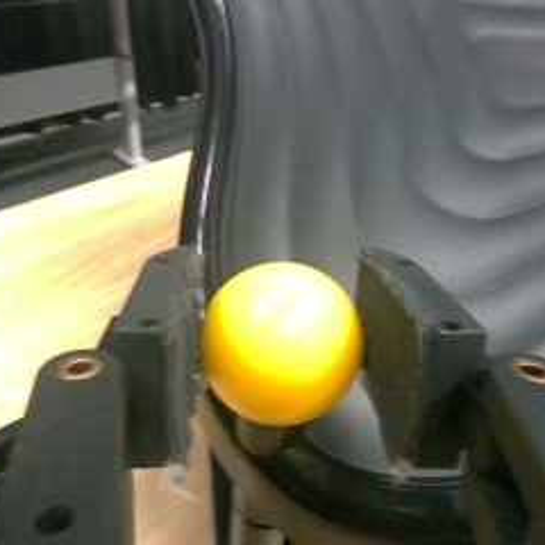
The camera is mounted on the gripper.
**Question:** the yellow knob how wide
(Unit: inches) Digits only.
**Answer:** 1.2

